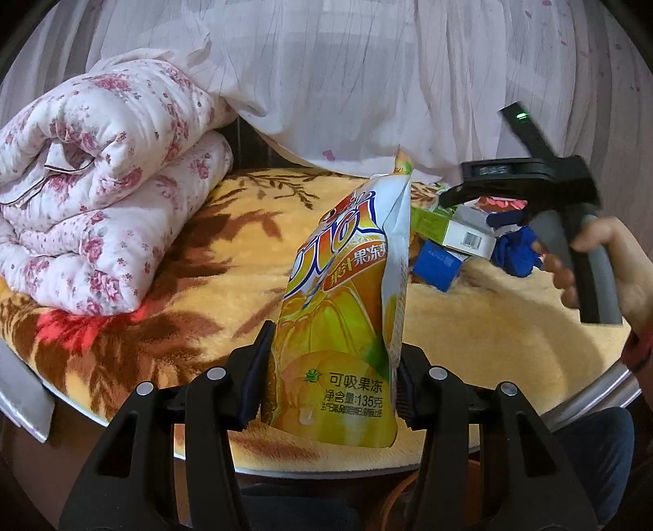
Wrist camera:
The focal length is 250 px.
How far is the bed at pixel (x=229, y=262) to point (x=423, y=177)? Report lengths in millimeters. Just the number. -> 559
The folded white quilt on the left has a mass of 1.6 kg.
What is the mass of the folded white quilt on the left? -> The folded white quilt has a mass of 1.6 kg.
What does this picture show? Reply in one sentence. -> A black gripper holds a yellow snack packet over a bed with a floral blanket, a folded white quilt and a few small items, while a person's hand holds another black device on the right.
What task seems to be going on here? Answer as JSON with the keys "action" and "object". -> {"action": "gripping and holding up", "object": "yellow snack packet"}
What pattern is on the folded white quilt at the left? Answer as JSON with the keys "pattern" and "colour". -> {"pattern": "floral", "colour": "pink"}
